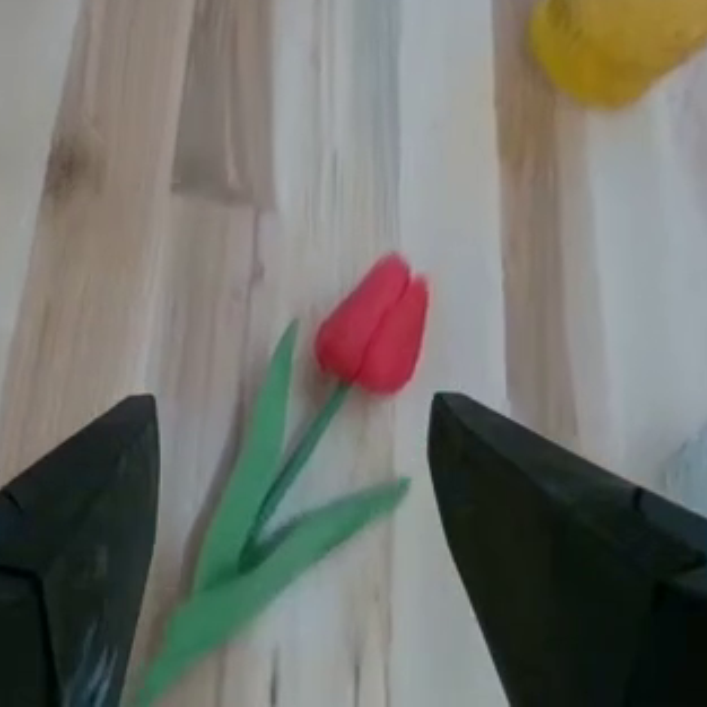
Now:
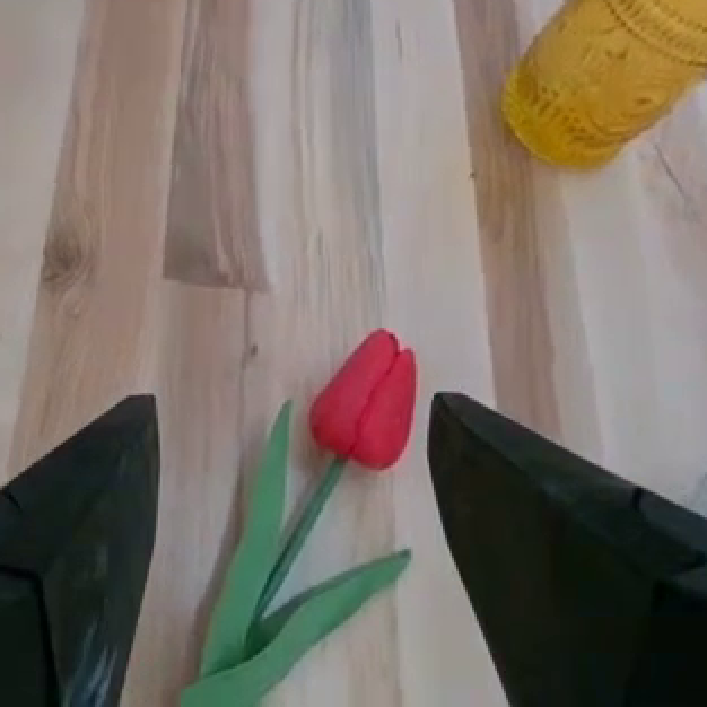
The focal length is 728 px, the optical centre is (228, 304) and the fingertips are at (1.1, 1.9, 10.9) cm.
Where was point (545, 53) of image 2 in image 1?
out of view
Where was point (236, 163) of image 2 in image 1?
[251, 75]
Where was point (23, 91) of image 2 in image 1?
out of view
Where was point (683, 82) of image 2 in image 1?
out of view
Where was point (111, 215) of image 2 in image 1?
[120, 122]
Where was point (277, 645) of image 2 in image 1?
[272, 563]
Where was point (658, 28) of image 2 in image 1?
out of view
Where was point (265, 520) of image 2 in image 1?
[265, 441]
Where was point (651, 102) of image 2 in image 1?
[688, 36]
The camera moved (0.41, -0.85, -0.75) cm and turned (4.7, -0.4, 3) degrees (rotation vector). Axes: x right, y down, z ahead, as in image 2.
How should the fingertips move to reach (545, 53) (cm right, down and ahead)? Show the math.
Same point in image 1: out of view, so can't triangulate
Depth by eye ~ 30.5 cm
Right of the camera = (x - centre x) * depth / focal length = (545 - 228) * 30.5 / 728 = 13.3 cm
Down from the camera = (y - centre y) * depth / focal length = (53 - 304) * 30.5 / 728 = -10.5 cm
From the fingertips = (right, down, depth) - fingertips = (13.3, -10.5, 30.5) - (1.1, 1.9, 10.9) = (12.2, -12.4, 19.6) cm
Would closing now pinch that exact spot? no
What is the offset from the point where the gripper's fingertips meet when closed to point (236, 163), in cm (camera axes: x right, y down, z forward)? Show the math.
Same point in image 1: (251, 75)
Lens distortion: small
With the camera's turn undone = (251, 75) rotated by (-4.7, 0.4, -3) degrees = (245, 138)
Parallax in y = 138 - 163 = -25 px
Pixels from centre = 138 - 304 = -166 px
Depth = (focal length * move down - pixels from centre * move ahead) / parallax = (728 * (-0.85) - (-166) * (-0.75)) / (-25) = (-618.8 - 124.5) / (-25) = -743.3 / (-25) = 29.7 cm
Right of the camera = (x - centre x) * depth / focal length = (236 - 228) * 29.7 / 728 = 0.3 cm
Down from the camera = (y - centre y) * depth / focal length = (163 - 304) * 29.7 / 728 = -5.8 cm
From the fingertips = (right, down, depth) - fingertips = (0.3, -5.8, 29.7) - (1.1, 1.9, 10.9) = (-0.8, -7.7, 18.8) cm
Would closing now pinch that exact spot? no
